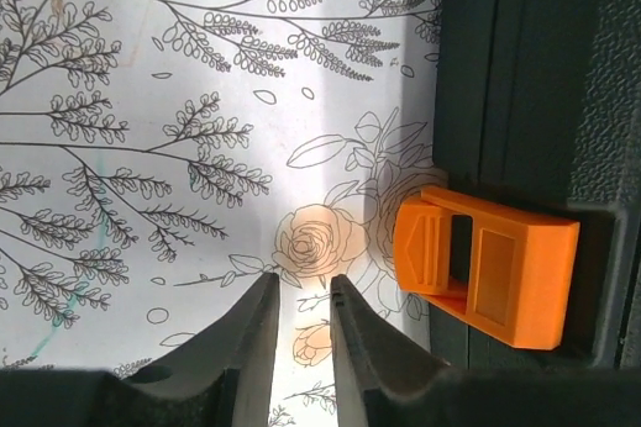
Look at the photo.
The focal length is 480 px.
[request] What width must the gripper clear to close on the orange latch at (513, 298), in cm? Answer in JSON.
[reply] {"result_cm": 5.1}
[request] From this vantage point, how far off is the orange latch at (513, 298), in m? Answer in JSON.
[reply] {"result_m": 0.124}
